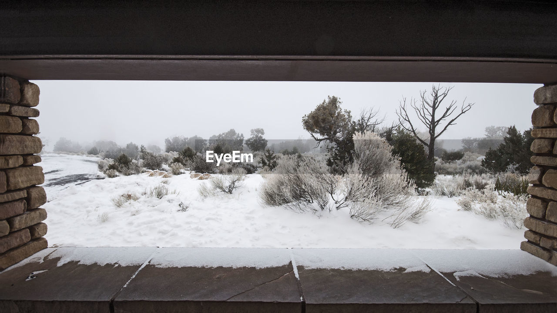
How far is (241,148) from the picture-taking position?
9305 mm

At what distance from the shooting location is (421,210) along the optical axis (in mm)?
3621

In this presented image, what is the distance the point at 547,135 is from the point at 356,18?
1.71 metres

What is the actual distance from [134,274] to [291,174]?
286 cm

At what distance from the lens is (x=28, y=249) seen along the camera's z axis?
1821 millimetres

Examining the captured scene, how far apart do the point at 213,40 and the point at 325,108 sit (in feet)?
19.0

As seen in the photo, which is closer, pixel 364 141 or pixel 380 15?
pixel 380 15

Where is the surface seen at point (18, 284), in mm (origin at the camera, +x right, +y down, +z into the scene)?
(-1456, 719, 1427)

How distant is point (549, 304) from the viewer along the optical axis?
130 cm

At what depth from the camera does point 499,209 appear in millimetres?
3732

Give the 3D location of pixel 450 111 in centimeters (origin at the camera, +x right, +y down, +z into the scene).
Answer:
(369, -96, 546)

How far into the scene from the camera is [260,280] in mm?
1492

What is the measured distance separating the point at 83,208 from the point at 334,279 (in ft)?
15.7

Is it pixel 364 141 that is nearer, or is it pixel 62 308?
pixel 62 308

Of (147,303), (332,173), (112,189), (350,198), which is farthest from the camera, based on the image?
(112,189)

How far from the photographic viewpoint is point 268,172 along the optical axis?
502 cm

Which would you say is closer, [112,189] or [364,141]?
[364,141]

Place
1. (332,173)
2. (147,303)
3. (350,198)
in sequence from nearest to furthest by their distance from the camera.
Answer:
(147,303) → (350,198) → (332,173)

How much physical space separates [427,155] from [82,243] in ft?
20.5

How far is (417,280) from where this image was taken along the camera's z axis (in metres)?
1.52

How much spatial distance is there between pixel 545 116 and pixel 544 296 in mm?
1259

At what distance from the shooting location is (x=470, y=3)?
135 centimetres

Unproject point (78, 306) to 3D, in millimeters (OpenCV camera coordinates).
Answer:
(-995, 748, 1266)
